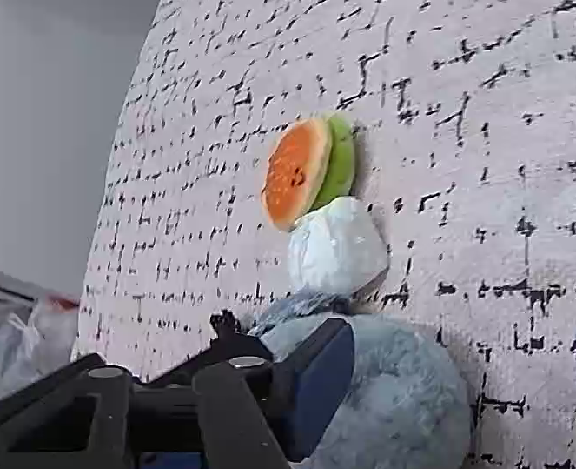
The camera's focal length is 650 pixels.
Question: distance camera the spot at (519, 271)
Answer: Estimated at 0.225 m.

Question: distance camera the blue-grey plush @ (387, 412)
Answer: Estimated at 0.201 m.

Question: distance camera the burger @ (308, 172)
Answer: Estimated at 0.313 m.

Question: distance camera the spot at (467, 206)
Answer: Estimated at 0.250 m.

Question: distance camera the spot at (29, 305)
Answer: Estimated at 1.674 m.

